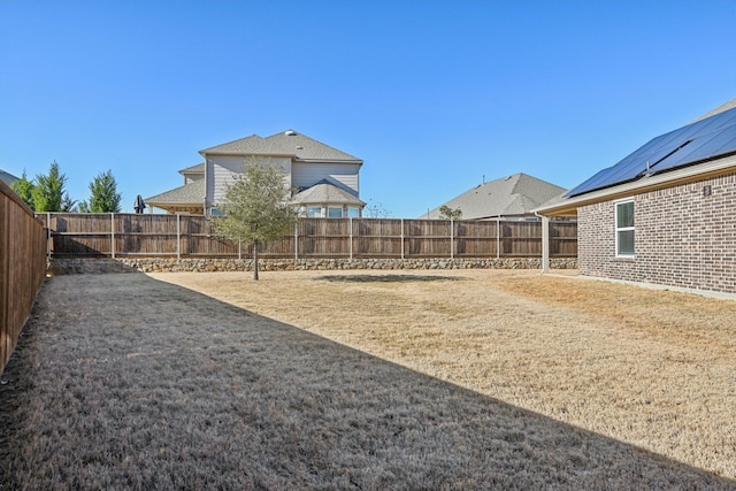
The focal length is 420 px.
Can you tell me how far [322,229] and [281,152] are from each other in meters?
7.77

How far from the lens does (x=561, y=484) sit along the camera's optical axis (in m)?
2.05

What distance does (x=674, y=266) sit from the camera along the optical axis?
955 cm

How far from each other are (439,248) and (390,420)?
15.7 meters

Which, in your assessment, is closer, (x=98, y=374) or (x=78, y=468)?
(x=78, y=468)

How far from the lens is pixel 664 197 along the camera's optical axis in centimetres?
992

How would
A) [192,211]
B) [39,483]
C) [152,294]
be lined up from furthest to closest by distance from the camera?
[192,211], [152,294], [39,483]

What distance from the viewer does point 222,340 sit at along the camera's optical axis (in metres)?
4.95

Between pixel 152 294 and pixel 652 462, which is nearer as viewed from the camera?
pixel 652 462

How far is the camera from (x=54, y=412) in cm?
279

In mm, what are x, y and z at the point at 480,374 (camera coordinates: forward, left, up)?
(3795, -1019, -1171)

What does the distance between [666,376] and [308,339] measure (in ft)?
12.0

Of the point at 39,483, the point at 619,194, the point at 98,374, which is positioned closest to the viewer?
the point at 39,483

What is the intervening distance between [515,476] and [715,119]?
1286cm

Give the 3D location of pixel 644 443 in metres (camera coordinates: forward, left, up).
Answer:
(2.52, -1.67, -1.20)

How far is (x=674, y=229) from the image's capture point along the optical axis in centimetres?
957

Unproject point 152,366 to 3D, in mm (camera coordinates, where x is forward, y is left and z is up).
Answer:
(3879, 2003, -1122)

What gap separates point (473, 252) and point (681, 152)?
915 cm

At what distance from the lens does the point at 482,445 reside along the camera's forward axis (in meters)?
2.45

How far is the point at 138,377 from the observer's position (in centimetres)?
354

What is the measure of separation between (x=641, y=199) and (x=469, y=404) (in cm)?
1009

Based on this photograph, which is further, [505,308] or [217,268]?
[217,268]

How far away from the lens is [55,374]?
3568 mm
